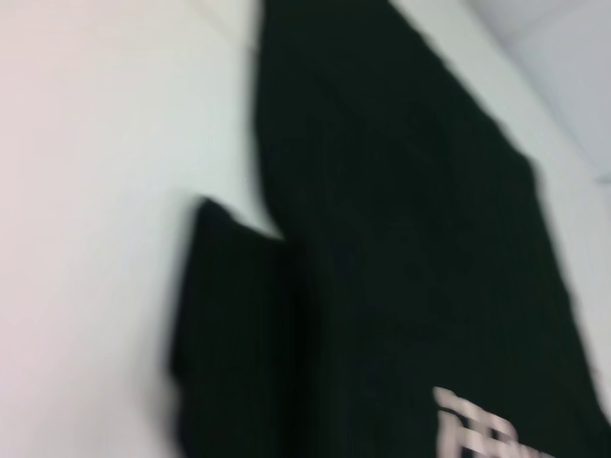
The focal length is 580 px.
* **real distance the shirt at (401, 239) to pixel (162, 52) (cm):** 20
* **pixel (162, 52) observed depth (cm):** 30
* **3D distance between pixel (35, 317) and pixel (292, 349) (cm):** 13
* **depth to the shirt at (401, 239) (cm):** 41
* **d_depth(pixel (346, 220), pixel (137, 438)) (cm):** 15
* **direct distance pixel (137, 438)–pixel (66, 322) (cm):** 5
